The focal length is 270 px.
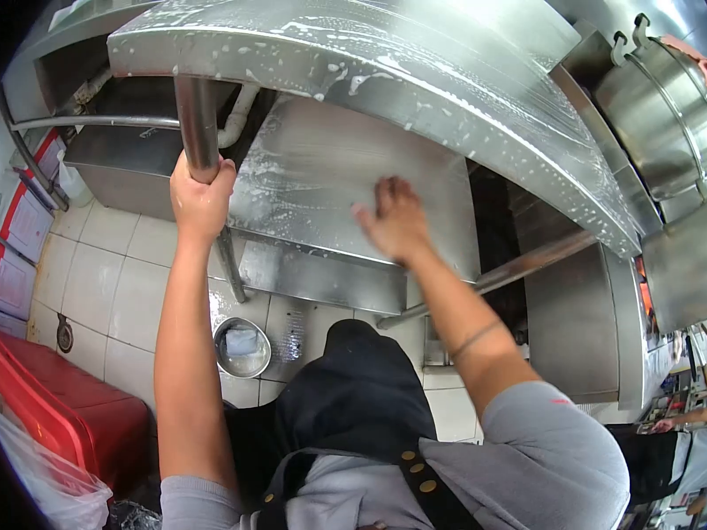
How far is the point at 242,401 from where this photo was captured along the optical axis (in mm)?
777

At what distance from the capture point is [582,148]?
214mm

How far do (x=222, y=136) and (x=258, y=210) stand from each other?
0.452 m

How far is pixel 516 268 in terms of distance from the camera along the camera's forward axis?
42.4 cm

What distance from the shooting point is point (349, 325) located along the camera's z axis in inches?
28.03

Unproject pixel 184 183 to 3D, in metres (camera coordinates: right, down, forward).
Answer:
(-0.193, -0.090, 0.255)

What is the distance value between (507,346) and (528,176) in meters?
0.255

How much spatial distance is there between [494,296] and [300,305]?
713 millimetres

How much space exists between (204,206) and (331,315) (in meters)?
0.692

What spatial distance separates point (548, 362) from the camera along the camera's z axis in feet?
1.360

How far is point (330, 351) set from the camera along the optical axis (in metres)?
0.632

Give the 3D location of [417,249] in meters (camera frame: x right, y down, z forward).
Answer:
(0.104, -0.025, 0.435)

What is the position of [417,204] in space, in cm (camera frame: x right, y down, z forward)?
(11.8, -11.3, 48.9)

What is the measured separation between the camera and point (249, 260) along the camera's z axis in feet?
2.384

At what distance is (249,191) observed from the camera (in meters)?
0.431

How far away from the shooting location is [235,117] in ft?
2.214
